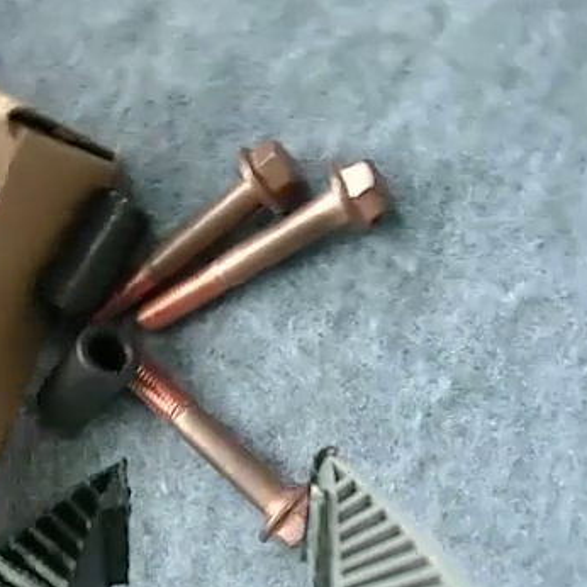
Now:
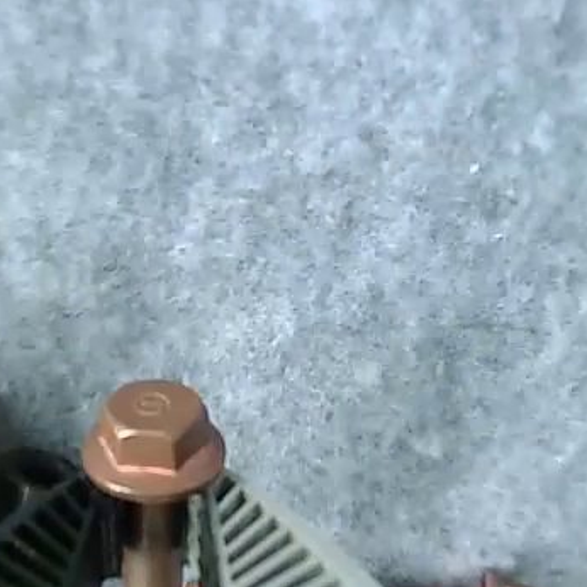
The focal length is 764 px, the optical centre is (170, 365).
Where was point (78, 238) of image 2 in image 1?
[209, 44]
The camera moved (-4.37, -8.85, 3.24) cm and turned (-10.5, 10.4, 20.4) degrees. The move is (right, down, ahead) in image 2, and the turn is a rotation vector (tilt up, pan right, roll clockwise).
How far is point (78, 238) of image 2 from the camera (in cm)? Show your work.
In image 1: (209, 44)
Lens distortion: small
Without the rotation = (209, 44) rotated by (10.5, -10.4, -20.4) degrees = (-87, -110)
Disparity in y = -110 - 238 = -348 px
Pixels from centre = -110 - 365 = -475 px
Depth = (focal length × move down - pixels from centre × move ahead) / disparity = (764 × (-8.85) - (-475) × 3.24) / (-348) = (-6761.4 - (-1539)) / (-348) = -5222.4 / (-348) = 15.0 cm
